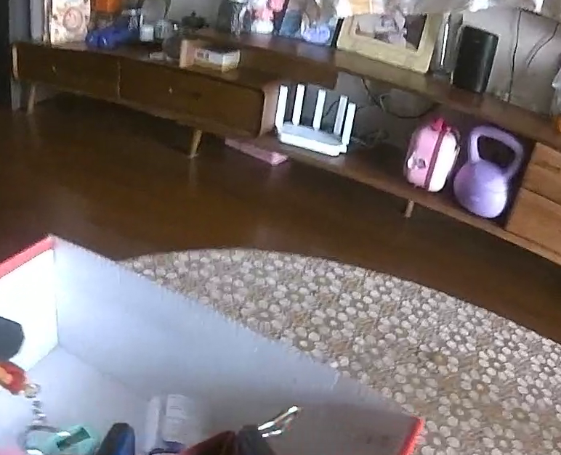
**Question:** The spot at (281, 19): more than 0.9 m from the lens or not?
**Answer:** Yes.

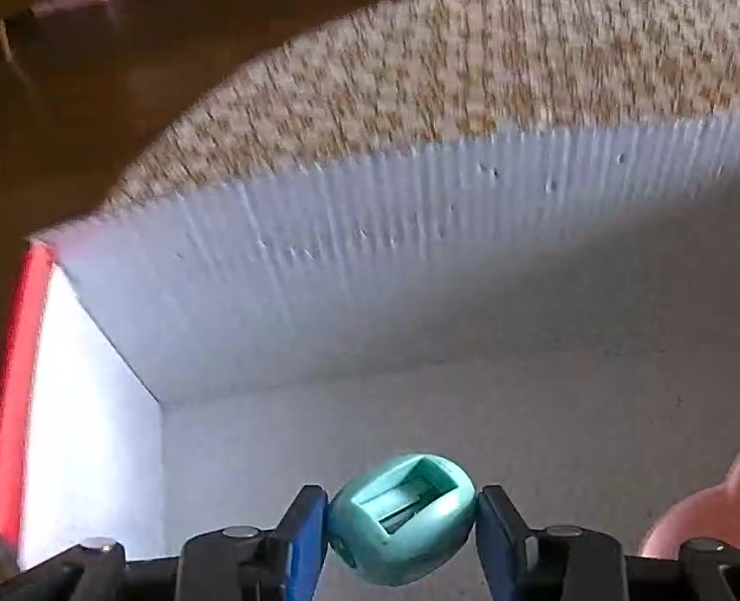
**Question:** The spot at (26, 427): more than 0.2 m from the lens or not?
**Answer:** No.

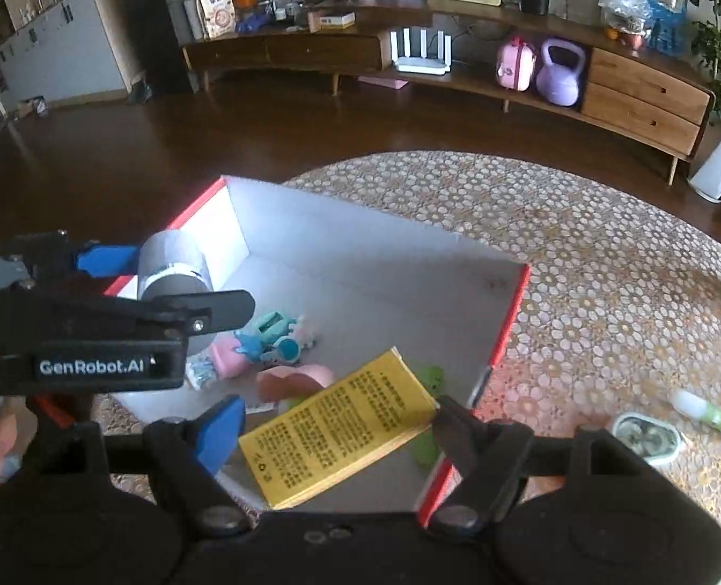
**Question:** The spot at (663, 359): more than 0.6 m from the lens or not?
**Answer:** No.

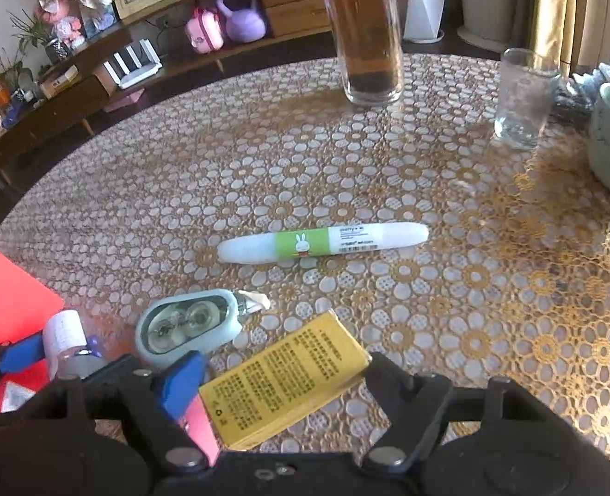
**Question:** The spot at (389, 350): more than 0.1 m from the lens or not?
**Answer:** Yes.

